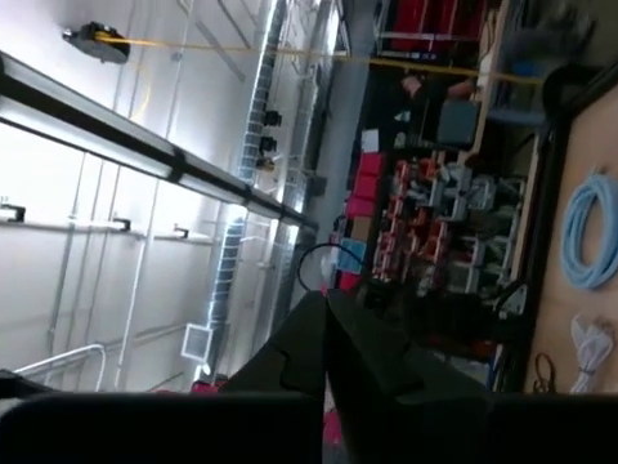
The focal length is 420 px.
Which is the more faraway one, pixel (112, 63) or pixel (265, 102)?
pixel (265, 102)

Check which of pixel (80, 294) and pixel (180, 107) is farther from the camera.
pixel (180, 107)

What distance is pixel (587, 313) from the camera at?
~0.53 m

